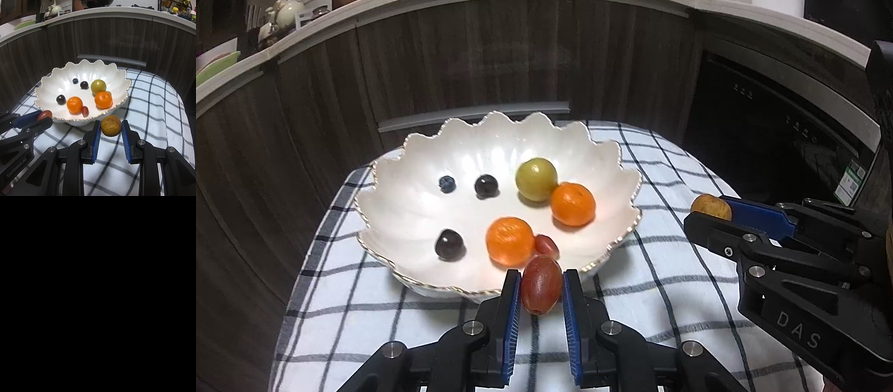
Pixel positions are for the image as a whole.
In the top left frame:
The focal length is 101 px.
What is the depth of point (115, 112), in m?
0.276
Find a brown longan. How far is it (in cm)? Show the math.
Position in the image: (111, 126)
Endpoints: (111, 114), (111, 137)
Apparent size = 137 - 114 = 23 px
Real size ≈ 2.6 cm
Distance from the camera = focal length · real size / apparent size = 101 · 2.6 / 23 = 11.4 cm
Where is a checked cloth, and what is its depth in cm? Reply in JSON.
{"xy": [150, 101], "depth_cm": 30.5}
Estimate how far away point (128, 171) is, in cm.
15.4
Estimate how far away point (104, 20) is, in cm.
56.6
